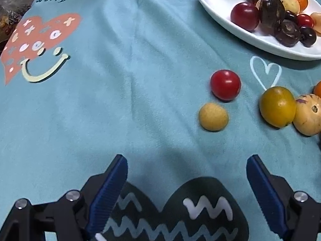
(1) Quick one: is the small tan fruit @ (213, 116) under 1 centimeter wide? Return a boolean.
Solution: false
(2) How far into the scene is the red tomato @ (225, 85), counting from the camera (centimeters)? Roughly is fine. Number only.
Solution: 18
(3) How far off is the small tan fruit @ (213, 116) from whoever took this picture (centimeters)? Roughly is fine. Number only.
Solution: 17
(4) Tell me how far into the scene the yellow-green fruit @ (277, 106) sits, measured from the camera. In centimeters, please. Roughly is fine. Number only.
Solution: 17
